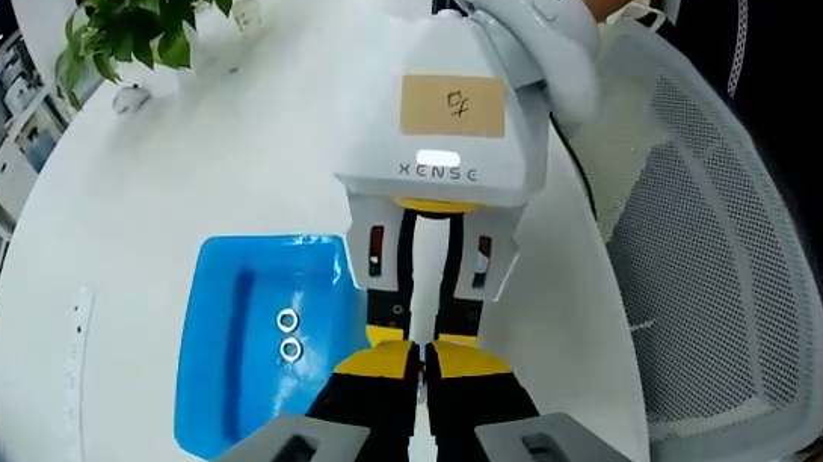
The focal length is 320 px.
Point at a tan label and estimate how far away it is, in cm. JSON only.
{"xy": [438, 104], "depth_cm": 7.6}
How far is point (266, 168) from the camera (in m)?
0.323
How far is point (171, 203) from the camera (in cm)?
29.7
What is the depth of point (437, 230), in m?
0.275
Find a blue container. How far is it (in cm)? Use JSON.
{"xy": [237, 384], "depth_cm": 18.8}
